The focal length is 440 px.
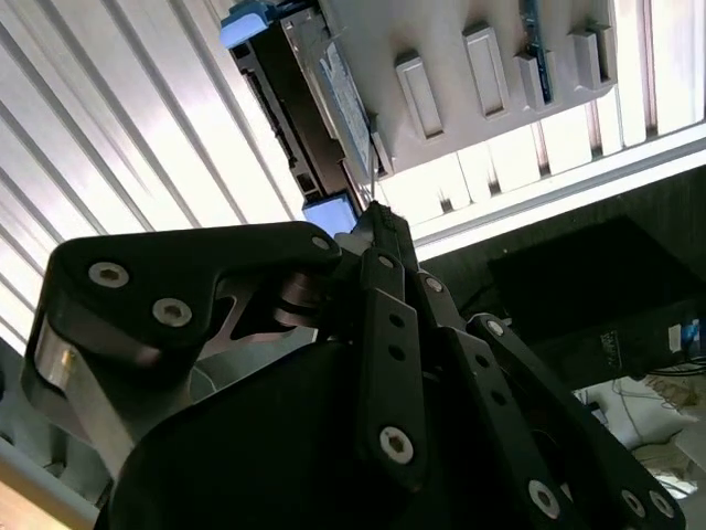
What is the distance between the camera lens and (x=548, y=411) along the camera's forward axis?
0.095 meters

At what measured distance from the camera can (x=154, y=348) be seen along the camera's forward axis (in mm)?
69

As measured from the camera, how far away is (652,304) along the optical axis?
38.98 inches

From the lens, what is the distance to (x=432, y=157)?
32.7cm

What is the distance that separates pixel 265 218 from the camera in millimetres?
365

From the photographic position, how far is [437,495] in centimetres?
6.8

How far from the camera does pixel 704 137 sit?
323mm

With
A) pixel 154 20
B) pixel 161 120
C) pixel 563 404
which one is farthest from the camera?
pixel 161 120

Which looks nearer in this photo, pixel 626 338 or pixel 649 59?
pixel 649 59

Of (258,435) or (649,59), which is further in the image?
(649,59)

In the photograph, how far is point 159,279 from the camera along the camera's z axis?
0.266 feet

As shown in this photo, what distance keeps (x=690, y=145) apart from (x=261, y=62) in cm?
33.4

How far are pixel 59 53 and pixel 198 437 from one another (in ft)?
1.120

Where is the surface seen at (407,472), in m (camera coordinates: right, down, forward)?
(0.008, 0.030, 0.062)

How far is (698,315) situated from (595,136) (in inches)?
36.15

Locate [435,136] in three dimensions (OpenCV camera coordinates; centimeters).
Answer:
(5.9, -8.8, 30.6)

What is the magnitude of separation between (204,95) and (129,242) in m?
0.261

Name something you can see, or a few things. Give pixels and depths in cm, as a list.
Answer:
- disk (299, 110): 16.7 cm
